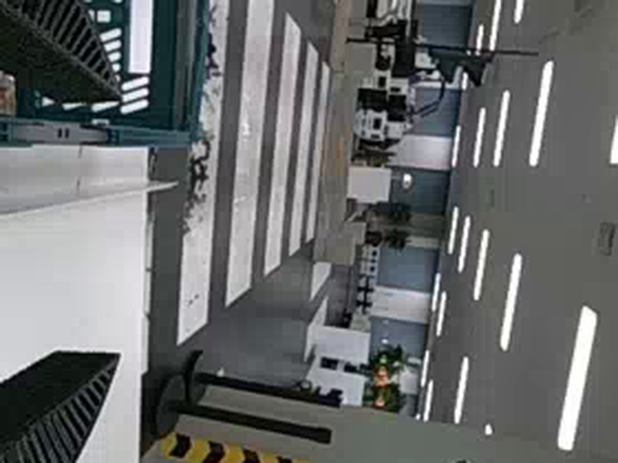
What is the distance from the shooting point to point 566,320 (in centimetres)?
437.1

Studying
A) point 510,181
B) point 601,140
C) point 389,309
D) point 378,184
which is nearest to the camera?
point 601,140

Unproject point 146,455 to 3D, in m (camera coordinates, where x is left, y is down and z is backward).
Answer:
(0.822, 1.135, -2.390)

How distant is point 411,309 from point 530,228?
9.21 metres

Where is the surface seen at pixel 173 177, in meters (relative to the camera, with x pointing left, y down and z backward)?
(0.660, -0.263, -2.296)

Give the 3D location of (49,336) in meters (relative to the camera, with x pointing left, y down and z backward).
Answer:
(0.263, 0.106, -0.474)

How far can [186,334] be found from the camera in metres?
2.71

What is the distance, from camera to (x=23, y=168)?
41.5 cm

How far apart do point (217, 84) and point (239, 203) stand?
36.26 inches

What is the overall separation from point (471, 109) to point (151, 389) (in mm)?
11388

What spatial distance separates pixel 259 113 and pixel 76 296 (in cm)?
313.6

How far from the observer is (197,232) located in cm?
268.8

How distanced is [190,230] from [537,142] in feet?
16.34

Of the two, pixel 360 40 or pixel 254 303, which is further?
pixel 360 40

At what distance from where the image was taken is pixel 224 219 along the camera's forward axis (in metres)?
3.06

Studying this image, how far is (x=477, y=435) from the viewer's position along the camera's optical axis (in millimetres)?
2904

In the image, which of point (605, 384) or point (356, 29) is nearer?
point (605, 384)

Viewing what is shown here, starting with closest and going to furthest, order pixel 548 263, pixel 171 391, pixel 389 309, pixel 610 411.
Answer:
1. pixel 171 391
2. pixel 610 411
3. pixel 548 263
4. pixel 389 309

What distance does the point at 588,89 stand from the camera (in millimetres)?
4596

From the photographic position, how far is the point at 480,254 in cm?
872.7

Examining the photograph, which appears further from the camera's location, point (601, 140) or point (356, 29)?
point (356, 29)

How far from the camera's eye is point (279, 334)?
5.16 metres

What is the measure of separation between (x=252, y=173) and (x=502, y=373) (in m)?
4.61
